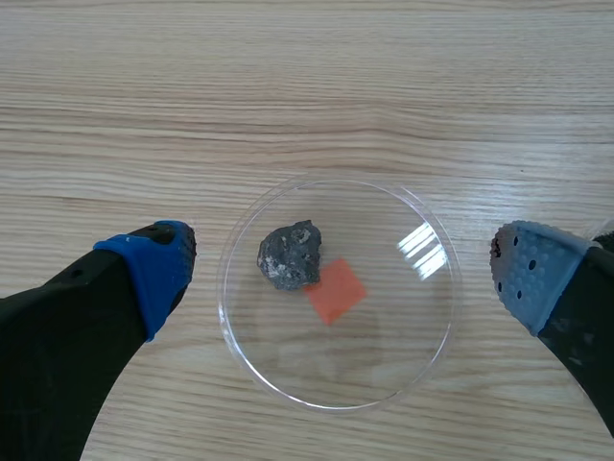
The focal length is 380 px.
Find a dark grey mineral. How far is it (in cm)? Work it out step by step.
Location: (289, 254)
Endpoints: (282, 228), (301, 287)
Size in pixels = sqrt((301 - 282)**2 + (287 - 228)**2) = 62 px
True size ~ 2.6 cm
Distance from the camera = focal length * true size / size in pixels = 380 * 2.6 / 62 = 15.9 cm
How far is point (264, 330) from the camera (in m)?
0.15
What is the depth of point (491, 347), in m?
0.14
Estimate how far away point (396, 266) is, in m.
0.16
